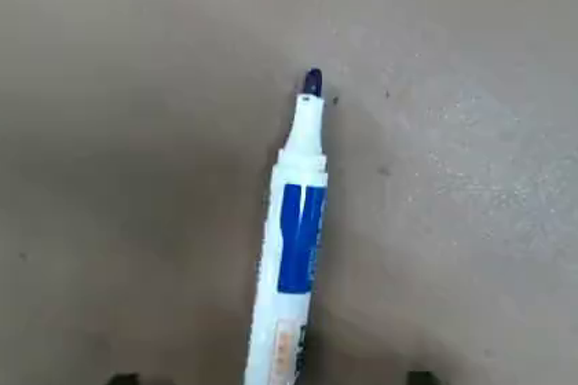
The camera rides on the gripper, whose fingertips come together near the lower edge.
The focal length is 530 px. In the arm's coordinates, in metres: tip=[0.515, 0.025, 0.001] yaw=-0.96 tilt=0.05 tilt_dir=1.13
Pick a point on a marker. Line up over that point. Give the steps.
Marker: pixel (284, 319)
Going straight down, the gripper lands at: (278, 384)
Offset right in the picture ≈ 0.002 m
Offset up in the picture ≈ 0.024 m
Picture right, in the arm's axes = (cos(yaw), sin(yaw)) = (cos(-0.96), sin(-0.96)) = (0.574, -0.819)
Picture up, in the arm's axes = (-sin(yaw), cos(yaw)) = (0.819, 0.574)
Move = offset right × picture right + offset up × picture up = 0.002 × (0.574, -0.819) + 0.024 × (0.819, 0.574) = (0.021, 0.012) m
Goal = tip + move = (0.515, 0.025) + (0.021, 0.012) = (0.536, 0.037) m
Length of the move = √(0.021² + 0.012²) = 0.024 m
Lined up before moving (within 0.02 m)? 0.024 ≥ 0.02, so no
